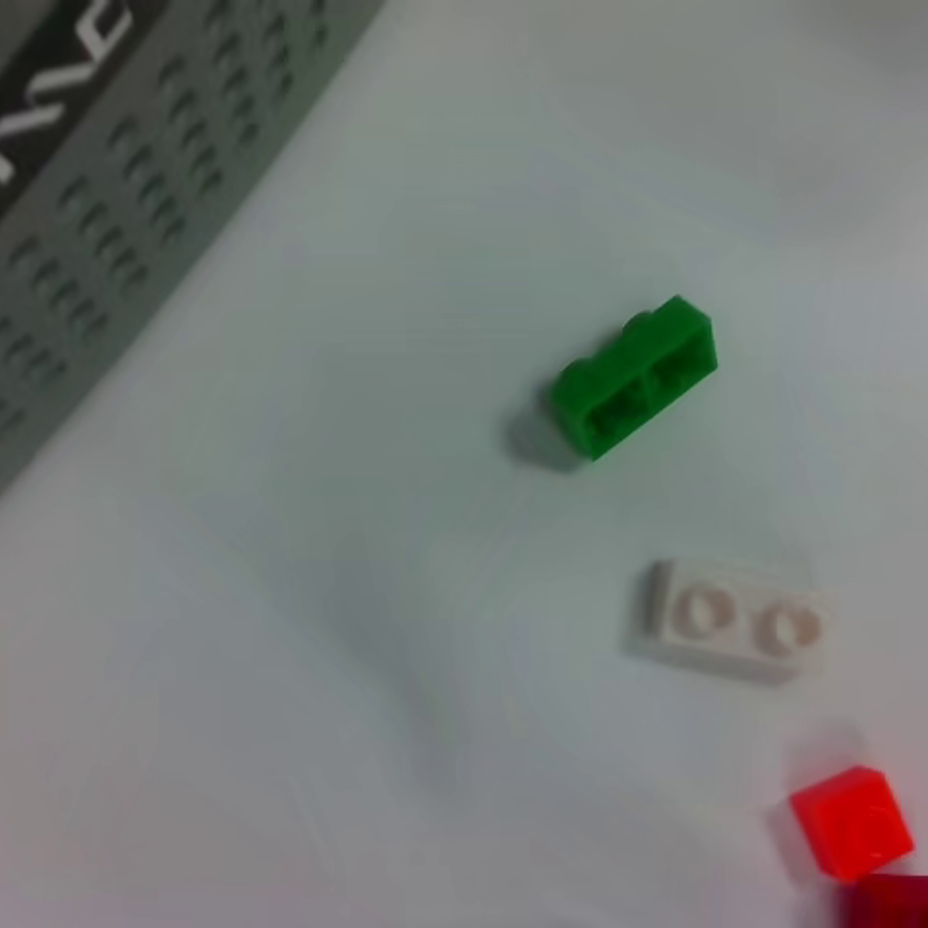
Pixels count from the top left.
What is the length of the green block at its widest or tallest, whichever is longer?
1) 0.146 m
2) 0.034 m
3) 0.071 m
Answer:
2
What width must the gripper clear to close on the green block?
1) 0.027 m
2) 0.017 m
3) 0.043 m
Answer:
2
